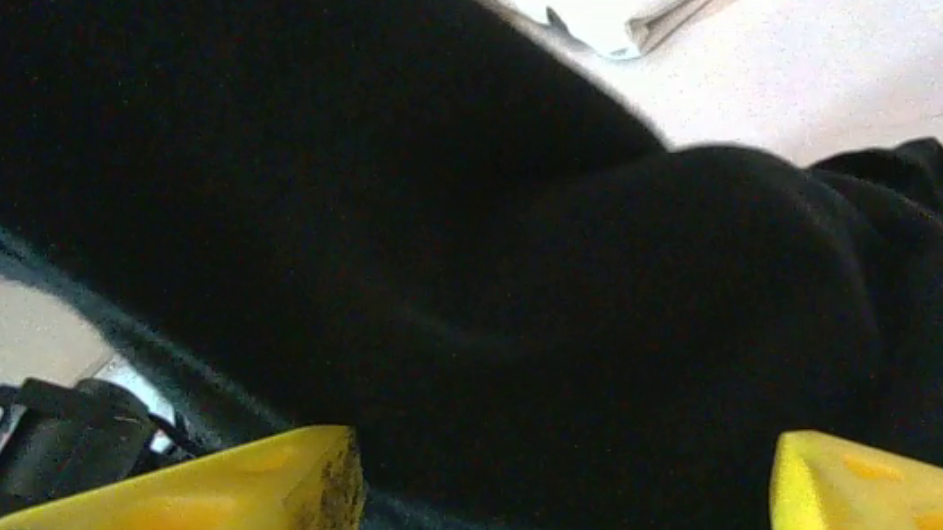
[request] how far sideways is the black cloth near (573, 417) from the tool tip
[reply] right: 0.1cm
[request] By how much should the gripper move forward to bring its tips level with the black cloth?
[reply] 0.6cm
